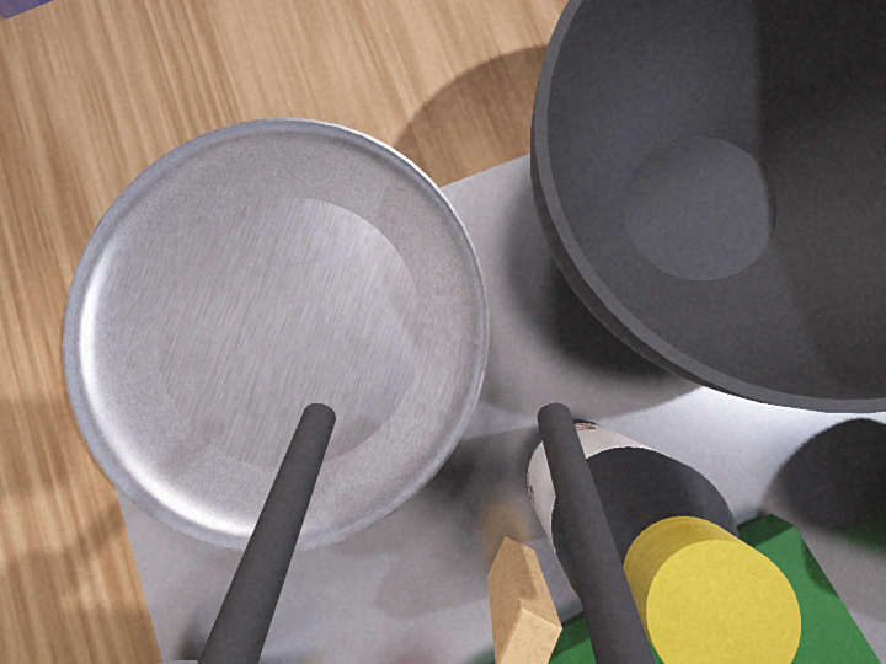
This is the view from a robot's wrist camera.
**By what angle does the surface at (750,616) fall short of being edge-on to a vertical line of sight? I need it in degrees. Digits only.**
90

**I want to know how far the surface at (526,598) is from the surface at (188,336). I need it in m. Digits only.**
0.193

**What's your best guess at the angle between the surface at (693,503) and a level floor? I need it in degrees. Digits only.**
61

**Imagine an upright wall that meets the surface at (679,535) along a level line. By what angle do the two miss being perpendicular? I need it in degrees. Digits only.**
90

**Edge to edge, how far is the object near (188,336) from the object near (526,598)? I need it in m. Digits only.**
0.045

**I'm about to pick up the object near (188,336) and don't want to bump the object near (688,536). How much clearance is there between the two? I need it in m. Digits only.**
0.032

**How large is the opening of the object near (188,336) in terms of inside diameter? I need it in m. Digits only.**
0.198

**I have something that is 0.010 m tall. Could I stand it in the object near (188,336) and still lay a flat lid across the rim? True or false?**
True.

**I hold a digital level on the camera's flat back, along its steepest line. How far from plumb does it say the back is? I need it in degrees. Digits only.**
84

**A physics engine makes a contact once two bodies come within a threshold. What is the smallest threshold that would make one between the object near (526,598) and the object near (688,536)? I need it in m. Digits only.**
0.016

